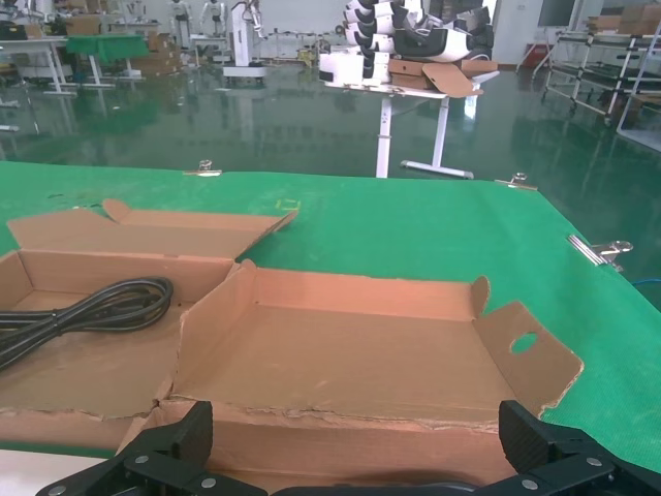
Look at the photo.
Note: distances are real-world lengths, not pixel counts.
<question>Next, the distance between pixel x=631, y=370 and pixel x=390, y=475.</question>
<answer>244 mm</answer>
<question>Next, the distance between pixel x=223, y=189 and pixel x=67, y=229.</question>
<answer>252 mm</answer>
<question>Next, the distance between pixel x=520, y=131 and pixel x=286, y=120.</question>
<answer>1927 mm</answer>
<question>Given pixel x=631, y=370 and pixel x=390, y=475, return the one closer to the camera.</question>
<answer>pixel x=390, y=475</answer>
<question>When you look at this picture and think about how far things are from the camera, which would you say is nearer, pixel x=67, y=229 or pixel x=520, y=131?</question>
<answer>pixel x=67, y=229</answer>
